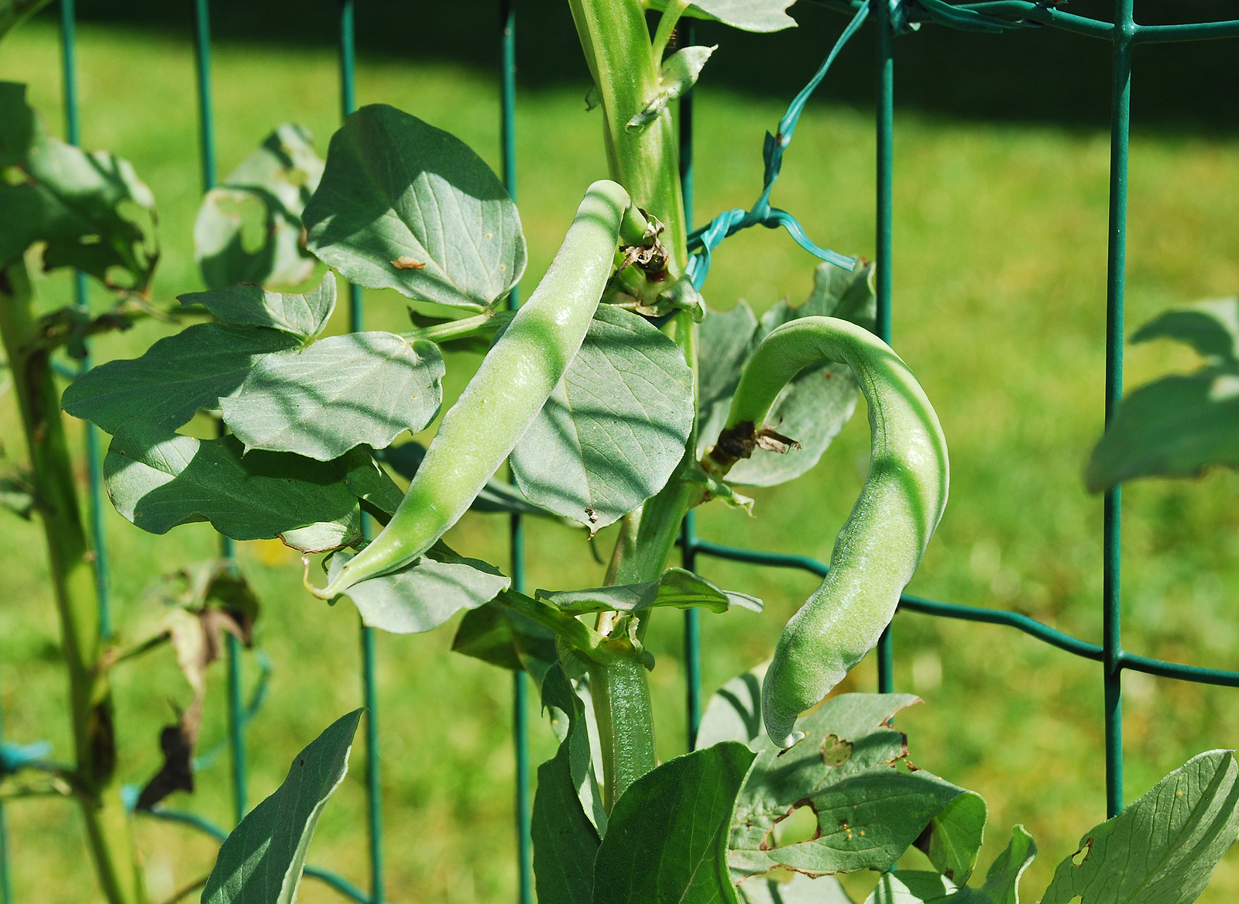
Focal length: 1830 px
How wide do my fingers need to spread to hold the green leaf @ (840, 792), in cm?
About 4.7 centimeters.

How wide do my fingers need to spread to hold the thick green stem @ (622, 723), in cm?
About 1.5 centimeters.

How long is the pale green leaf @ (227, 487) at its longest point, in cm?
Approximately 6.8 centimeters.

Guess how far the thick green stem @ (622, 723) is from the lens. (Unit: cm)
49.7 centimeters.

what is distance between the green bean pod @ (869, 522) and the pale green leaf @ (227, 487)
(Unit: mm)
Approximately 169 millimeters.

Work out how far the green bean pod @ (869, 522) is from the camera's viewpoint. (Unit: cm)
Close to 42.6 centimeters.

